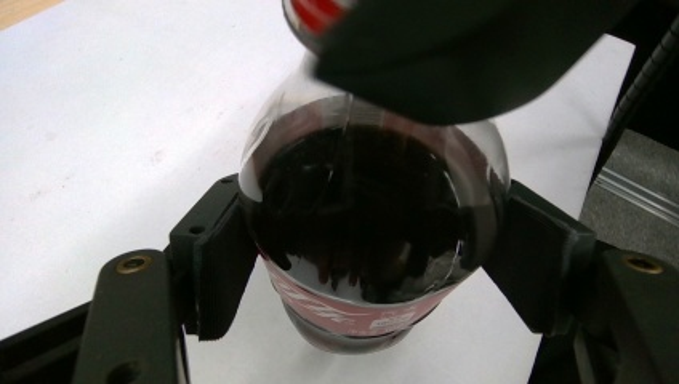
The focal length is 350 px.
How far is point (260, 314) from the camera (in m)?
0.200
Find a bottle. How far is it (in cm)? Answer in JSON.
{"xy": [373, 188], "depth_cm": 7.0}
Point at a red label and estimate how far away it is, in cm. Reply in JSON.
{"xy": [343, 317], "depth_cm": 8.7}
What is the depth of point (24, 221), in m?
0.218
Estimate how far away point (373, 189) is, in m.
0.070
